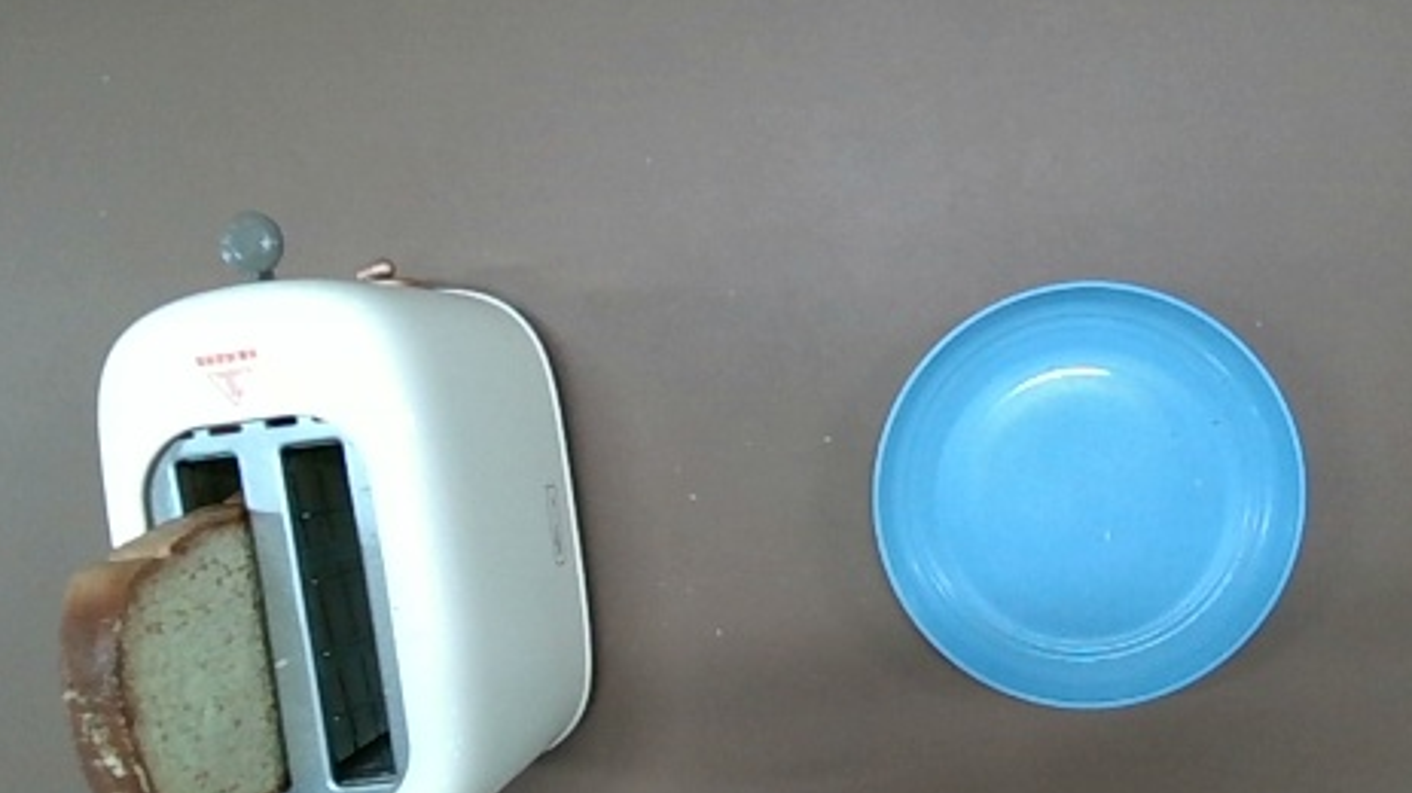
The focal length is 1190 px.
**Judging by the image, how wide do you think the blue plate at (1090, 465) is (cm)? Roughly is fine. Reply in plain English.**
The blue plate at (1090, 465) measures 19 cm across.

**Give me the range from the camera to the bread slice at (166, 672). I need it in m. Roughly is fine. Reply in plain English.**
From where the picture was taken, the bread slice at (166, 672) is about 0.38 m away.

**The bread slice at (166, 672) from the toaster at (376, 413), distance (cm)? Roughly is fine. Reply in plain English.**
The straight-line distance between the bread slice at (166, 672) and the toaster at (376, 413) is 11 cm.

